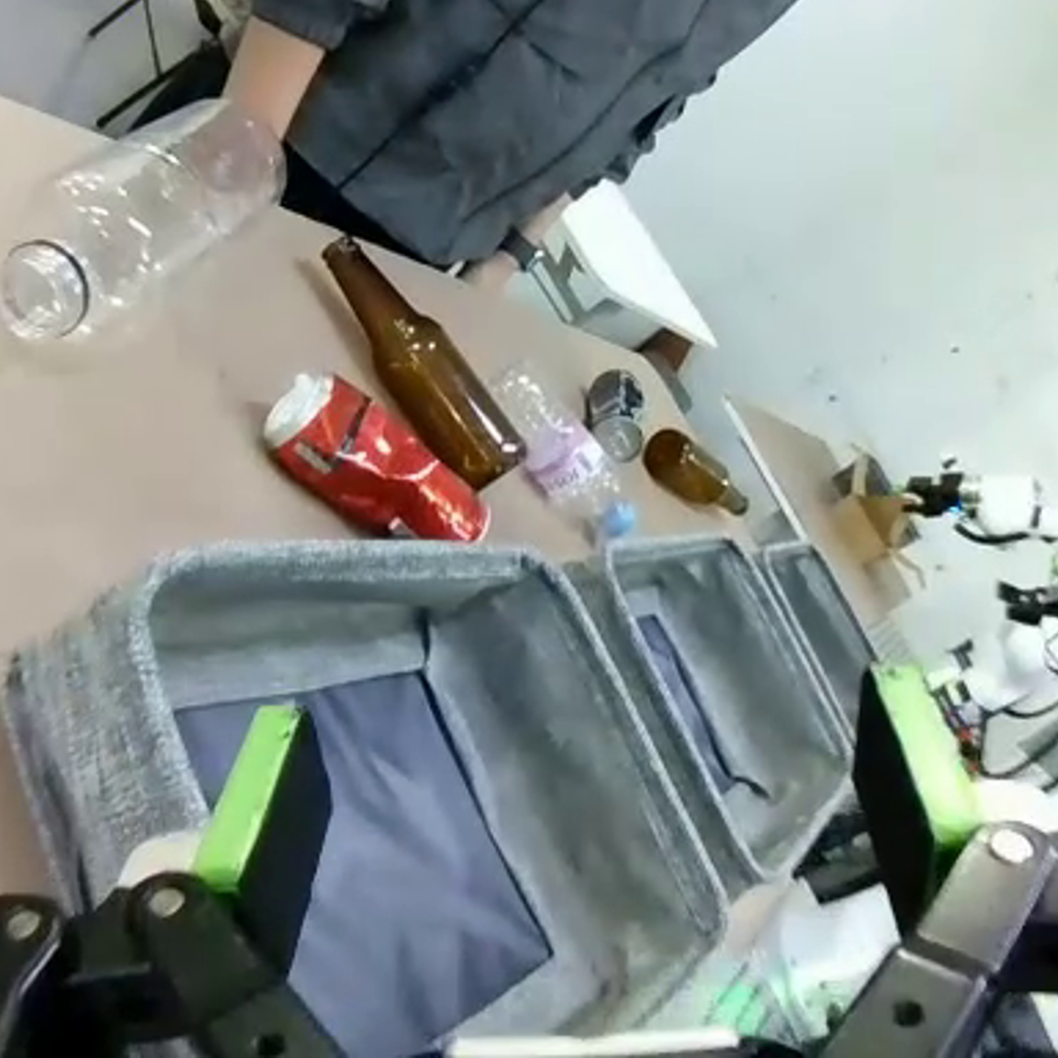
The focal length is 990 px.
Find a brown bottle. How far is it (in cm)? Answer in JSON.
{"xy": [444, 403], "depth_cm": 62.1}
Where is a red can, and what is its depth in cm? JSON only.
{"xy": [334, 439], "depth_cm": 49.5}
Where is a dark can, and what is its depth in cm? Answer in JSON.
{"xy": [618, 398], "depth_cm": 93.7}
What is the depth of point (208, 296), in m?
0.54
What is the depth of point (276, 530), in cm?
47.8
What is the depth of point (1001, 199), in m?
3.79
